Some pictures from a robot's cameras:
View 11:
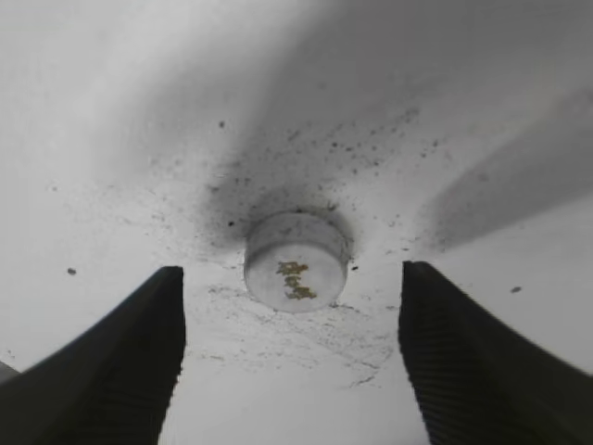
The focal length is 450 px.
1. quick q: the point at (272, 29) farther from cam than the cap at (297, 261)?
No
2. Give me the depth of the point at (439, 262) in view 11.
0.133 metres or so.
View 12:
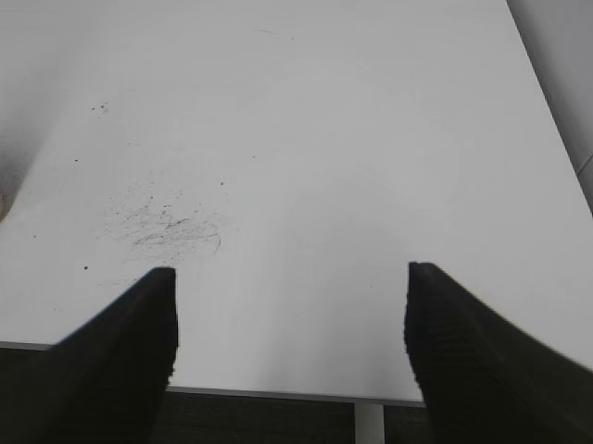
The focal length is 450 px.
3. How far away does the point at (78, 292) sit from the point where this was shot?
Somewhere near 0.360 metres.
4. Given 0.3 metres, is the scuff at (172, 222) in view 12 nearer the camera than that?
No
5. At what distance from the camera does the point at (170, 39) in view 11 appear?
Looks like 0.099 metres.
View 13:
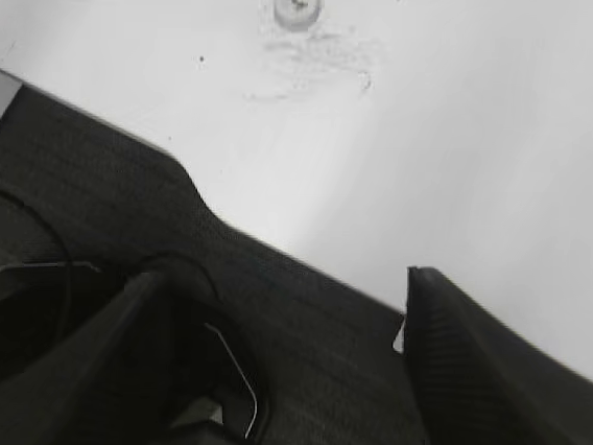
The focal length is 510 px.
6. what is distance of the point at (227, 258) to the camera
1.087 metres from the camera.
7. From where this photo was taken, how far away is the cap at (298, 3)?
Roughly 0.335 metres from the viewpoint.
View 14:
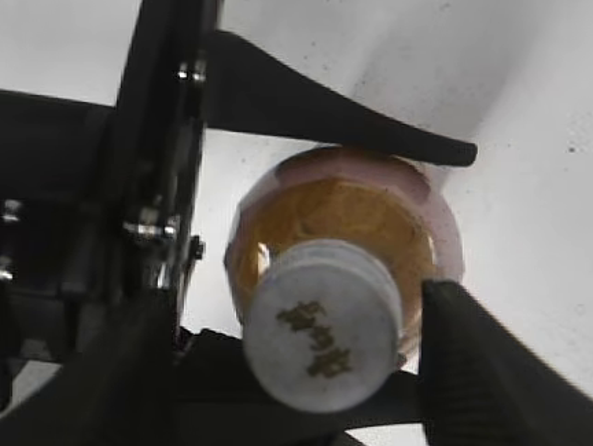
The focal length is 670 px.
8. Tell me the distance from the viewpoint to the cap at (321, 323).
Around 0.124 metres.
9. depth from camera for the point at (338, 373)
The point at (338, 373) sits about 0.124 metres away.
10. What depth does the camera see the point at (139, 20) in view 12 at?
I'd estimate 0.582 metres.
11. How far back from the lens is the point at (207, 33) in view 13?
It's about 0.333 metres away.
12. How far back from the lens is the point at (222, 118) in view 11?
Roughly 0.110 metres.
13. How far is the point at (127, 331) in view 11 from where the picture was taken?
0.086 metres or so.
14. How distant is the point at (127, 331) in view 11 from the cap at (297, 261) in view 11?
That's roughly 0.048 metres.
